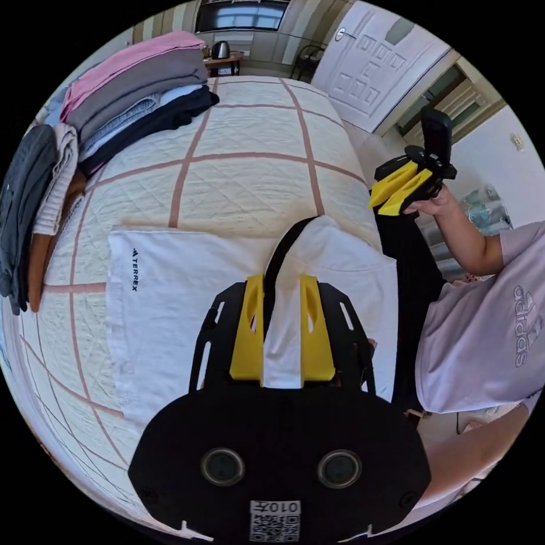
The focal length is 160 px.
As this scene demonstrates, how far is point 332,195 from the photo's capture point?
0.714 ft

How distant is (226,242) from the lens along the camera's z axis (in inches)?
6.81

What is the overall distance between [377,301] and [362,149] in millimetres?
1703

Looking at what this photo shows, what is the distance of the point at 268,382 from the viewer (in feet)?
0.49

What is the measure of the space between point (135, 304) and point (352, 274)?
26.0 cm

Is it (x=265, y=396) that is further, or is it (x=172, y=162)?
(x=172, y=162)

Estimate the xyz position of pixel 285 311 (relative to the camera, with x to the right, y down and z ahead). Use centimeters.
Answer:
(1.4, 4.1, 17.1)

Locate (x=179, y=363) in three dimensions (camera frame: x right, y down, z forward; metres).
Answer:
(-0.100, 0.095, 0.142)

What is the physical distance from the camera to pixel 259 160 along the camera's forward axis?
20.5cm

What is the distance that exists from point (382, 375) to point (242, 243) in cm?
27.0

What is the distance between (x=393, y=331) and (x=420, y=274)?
0.759 feet

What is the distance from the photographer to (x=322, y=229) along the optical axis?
7.39 inches

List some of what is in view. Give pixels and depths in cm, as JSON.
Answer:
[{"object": "quilted bedspread", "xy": [250, 140], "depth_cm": 21.0}, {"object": "white short-sleeve shirt", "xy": [168, 309], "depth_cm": 15.1}]

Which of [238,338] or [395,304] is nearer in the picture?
[238,338]

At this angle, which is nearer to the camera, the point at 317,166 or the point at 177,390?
the point at 177,390

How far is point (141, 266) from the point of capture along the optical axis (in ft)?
0.51

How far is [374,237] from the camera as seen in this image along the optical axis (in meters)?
0.23

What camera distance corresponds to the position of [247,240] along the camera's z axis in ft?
0.58
